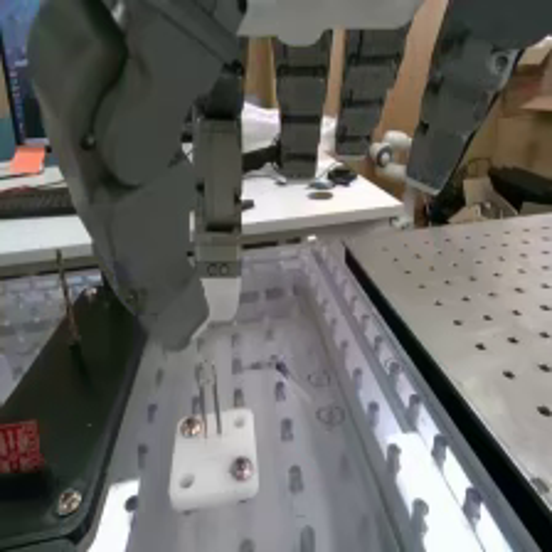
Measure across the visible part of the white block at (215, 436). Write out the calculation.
Real span ≈ 3.9 cm
Endpoints: (176, 436), (255, 436)
Span in the image = 255 - 176 = 79 px
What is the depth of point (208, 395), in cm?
19.9
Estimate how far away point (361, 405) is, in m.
0.189
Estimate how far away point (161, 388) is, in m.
0.207
